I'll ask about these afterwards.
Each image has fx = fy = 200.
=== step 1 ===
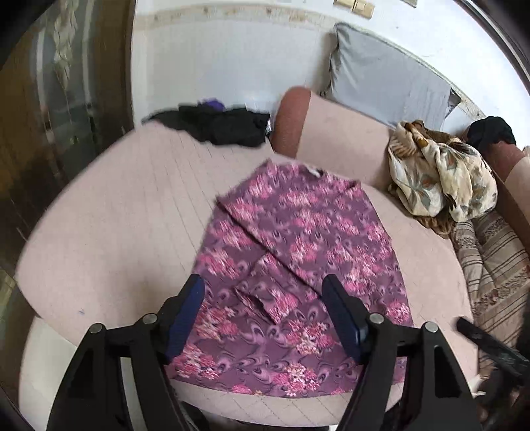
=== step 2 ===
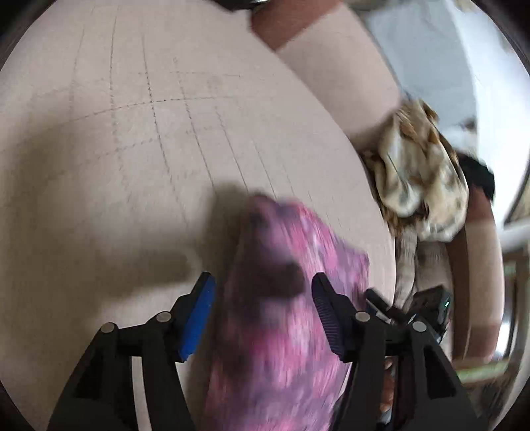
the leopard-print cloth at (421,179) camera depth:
44 cm
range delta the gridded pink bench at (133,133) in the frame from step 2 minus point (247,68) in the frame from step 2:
-11 cm
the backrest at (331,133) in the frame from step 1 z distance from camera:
62 cm
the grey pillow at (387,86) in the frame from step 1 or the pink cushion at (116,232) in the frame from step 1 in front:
the pink cushion
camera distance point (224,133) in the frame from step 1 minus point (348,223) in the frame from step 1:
10 cm
